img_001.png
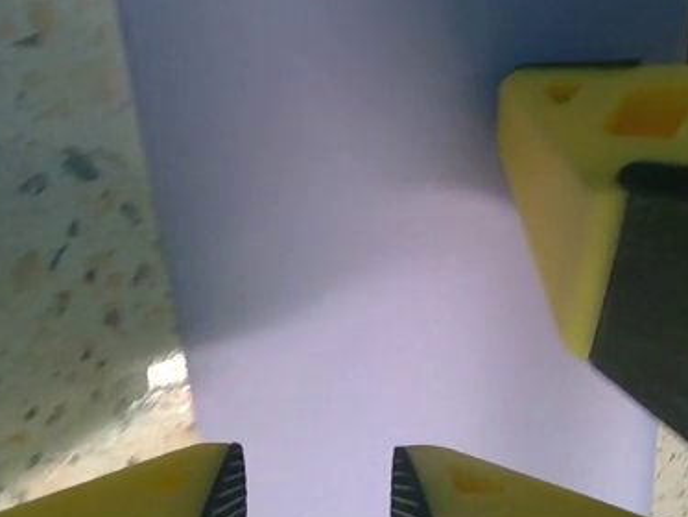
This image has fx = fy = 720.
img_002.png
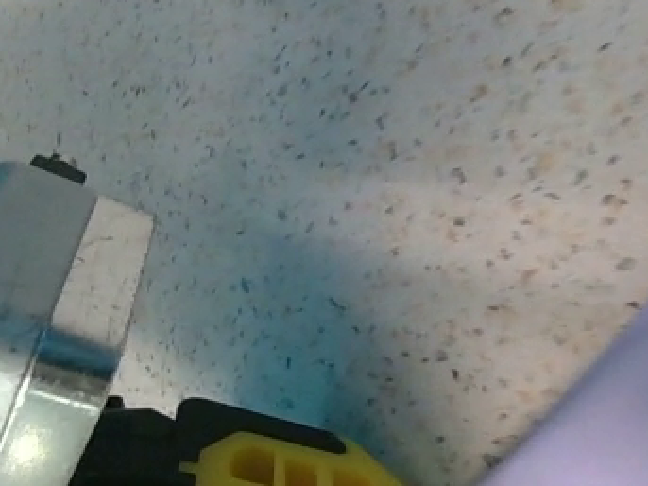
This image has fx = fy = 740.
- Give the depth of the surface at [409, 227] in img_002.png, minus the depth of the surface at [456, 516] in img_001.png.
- 11.0cm
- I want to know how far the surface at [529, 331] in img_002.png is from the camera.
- 15.5cm
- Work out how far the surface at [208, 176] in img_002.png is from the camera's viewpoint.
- 24.4cm
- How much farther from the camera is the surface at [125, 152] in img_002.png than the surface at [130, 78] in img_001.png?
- 19.6cm
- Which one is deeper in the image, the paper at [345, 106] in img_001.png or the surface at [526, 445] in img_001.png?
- The surface at [526, 445] in img_001.png
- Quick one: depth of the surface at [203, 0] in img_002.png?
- 24.9cm
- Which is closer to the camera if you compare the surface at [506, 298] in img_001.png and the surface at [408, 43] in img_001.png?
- The surface at [408, 43] in img_001.png
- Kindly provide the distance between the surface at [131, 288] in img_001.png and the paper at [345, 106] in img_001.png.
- 4.1cm
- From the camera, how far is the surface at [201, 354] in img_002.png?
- 24.6cm
